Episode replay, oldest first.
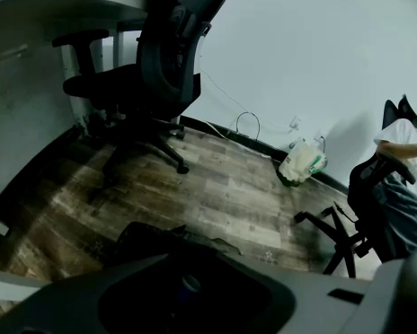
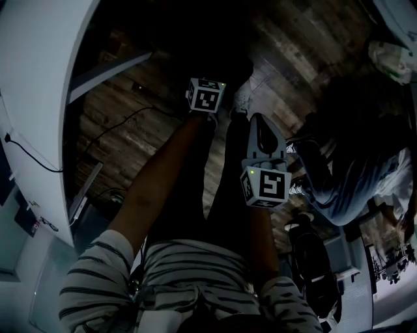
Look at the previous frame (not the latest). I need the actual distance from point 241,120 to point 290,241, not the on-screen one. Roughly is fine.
904mm
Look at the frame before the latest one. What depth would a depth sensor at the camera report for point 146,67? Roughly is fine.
Around 342mm.
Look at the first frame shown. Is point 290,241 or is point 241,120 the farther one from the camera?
The more distant is point 241,120.
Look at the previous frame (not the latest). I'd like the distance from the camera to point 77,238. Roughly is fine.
Its depth is about 357mm.
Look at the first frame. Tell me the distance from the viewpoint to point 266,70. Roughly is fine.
800mm or so.
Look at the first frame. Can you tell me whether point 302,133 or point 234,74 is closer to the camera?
Point 234,74 is nearer.
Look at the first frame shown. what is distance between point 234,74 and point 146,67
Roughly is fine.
I'd say 711mm.
